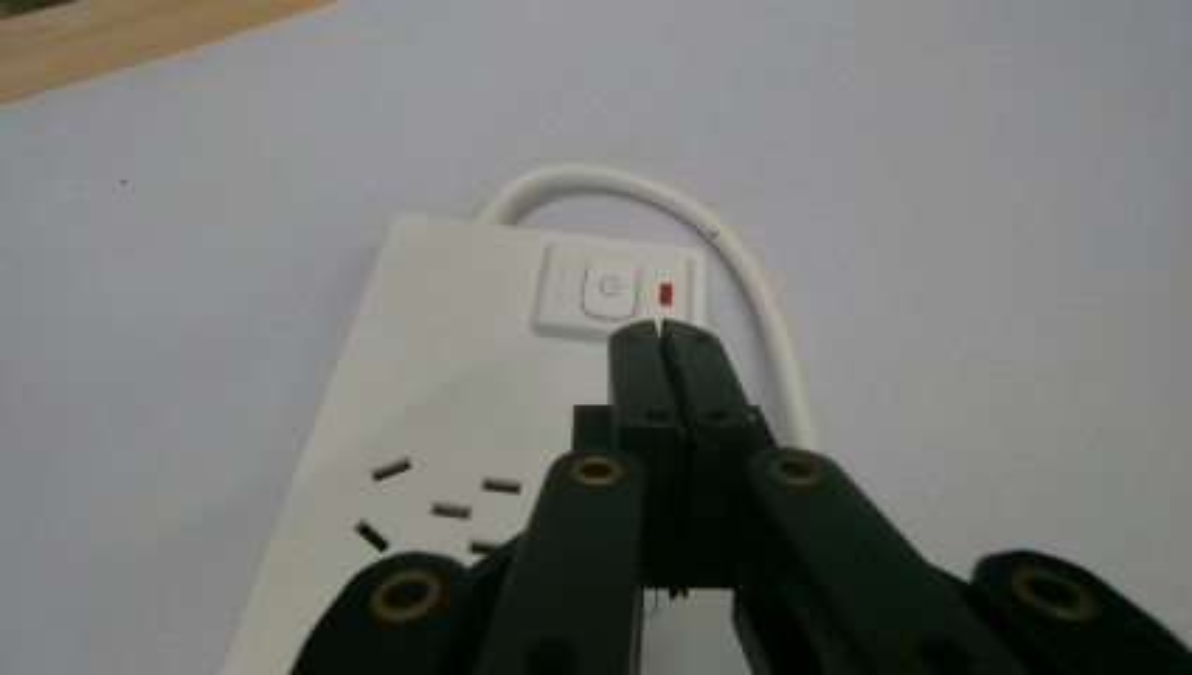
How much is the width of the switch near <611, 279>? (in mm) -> 13 mm
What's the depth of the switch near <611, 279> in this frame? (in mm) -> 153 mm
